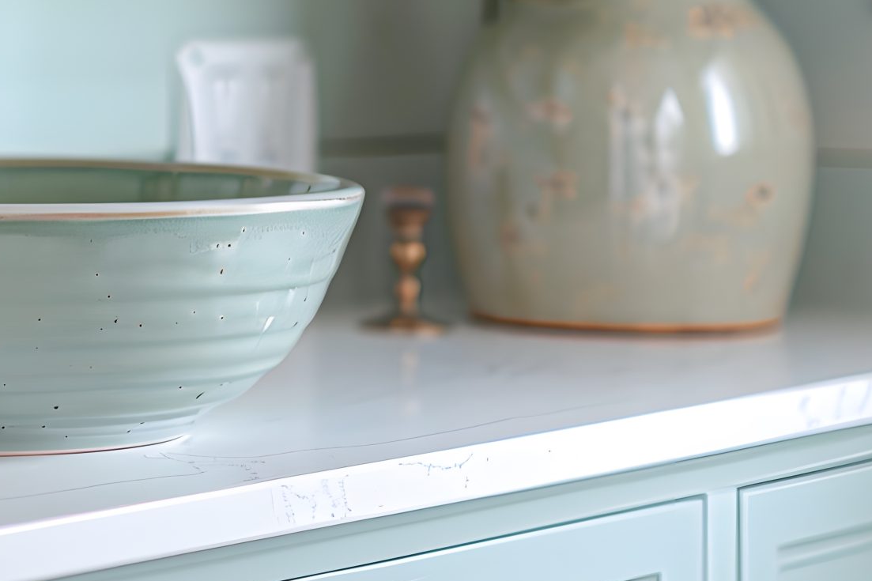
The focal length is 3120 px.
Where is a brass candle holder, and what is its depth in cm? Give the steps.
Location: (408, 259)
Opposite edges: (408, 188), (408, 332)
Size in the image = 332 - 188 = 144 px
Actual size ≈ 8.4 cm
Distance from the camera = focal length × actual size / size in the image = 3120 × 8.4 / 144 = 182.0 cm
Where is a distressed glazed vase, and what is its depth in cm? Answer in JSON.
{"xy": [631, 126], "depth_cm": 177.7}
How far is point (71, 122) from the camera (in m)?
1.815
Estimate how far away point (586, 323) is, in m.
1.796
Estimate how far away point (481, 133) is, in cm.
183.6
